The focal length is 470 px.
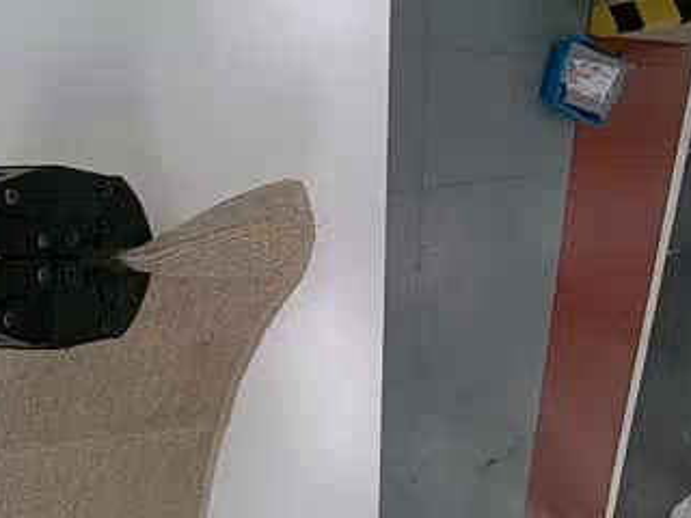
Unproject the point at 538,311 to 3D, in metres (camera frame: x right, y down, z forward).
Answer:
(0.794, 0.219, 1.996)

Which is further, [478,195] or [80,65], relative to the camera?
[478,195]

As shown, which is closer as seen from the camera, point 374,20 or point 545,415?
point 374,20

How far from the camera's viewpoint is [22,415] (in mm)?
252

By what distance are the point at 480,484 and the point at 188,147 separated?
2.147 metres

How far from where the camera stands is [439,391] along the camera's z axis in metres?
1.747

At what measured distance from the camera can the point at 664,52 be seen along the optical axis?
6.876ft

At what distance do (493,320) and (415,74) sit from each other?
0.970 m

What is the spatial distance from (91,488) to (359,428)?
224mm

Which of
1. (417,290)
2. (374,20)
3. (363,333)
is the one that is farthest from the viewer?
(417,290)

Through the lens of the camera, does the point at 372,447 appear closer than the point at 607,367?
Yes

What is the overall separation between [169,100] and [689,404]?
3887 millimetres

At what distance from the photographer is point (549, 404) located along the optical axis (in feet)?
7.275

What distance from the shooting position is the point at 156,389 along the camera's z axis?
29.5 centimetres

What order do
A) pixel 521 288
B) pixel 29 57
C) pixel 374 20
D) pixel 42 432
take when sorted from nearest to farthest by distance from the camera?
pixel 29 57, pixel 42 432, pixel 374 20, pixel 521 288

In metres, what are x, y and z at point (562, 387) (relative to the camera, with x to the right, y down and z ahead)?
(1.002, 0.597, 2.247)

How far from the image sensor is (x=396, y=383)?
1608 mm

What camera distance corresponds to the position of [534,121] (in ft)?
5.619

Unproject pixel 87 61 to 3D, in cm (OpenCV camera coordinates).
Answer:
(-14.0, -10.8, 24.2)

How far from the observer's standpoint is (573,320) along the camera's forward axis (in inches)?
85.17

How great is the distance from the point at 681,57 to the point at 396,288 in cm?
179.7

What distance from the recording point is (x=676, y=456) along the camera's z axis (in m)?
3.279

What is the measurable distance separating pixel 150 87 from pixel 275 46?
3.37 inches
